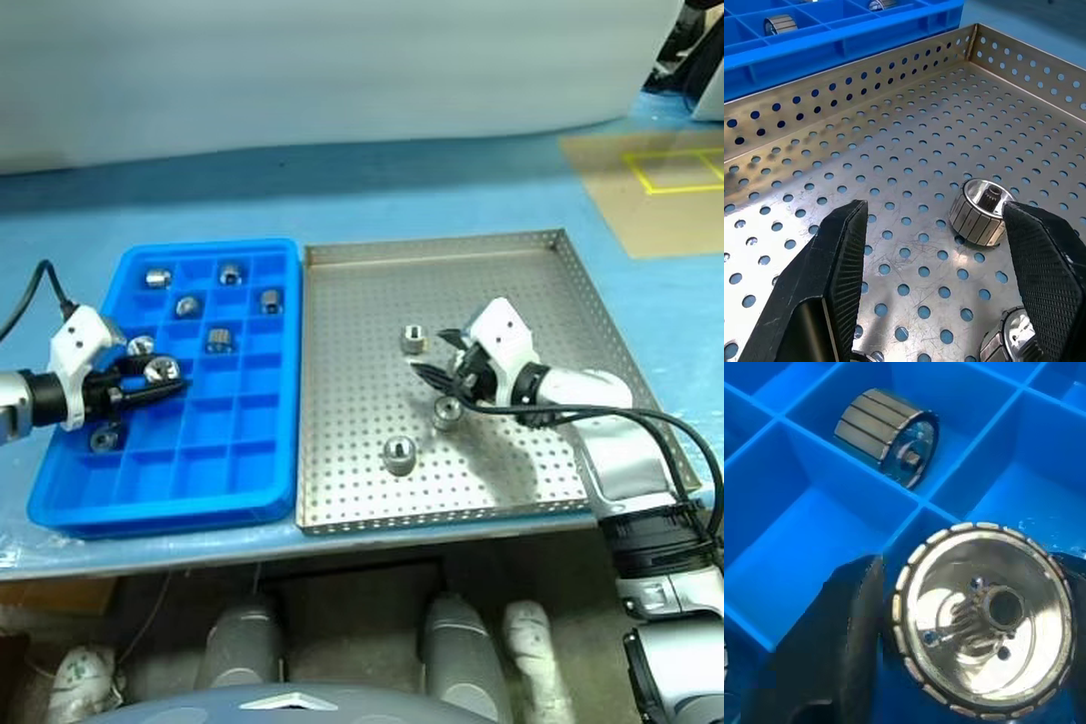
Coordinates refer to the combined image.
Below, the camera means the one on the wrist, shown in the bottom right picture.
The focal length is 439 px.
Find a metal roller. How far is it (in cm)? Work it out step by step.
Location: (982, 616)
Edge pixels: (982, 523), (982, 718)
Span in the image = 718 - 523 = 195 px
Actual span ≈ 3.9 cm
Distance = focal length · actual span / span in the image = 439 · 3.9 / 195 = 8.8 cm
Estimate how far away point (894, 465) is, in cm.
14.0
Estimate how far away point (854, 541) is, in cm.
14.8
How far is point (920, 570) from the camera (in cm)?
9.2
